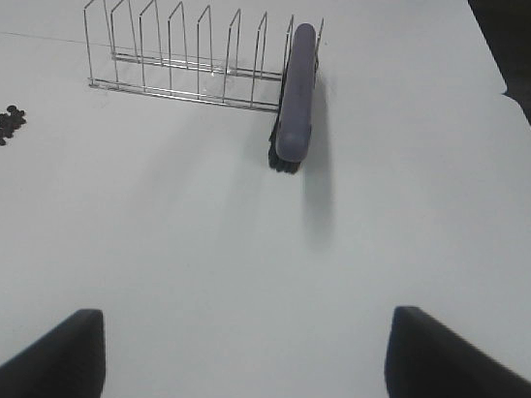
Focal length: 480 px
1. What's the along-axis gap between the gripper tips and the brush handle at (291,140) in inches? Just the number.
11.7
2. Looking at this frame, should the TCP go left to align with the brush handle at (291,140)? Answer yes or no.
no
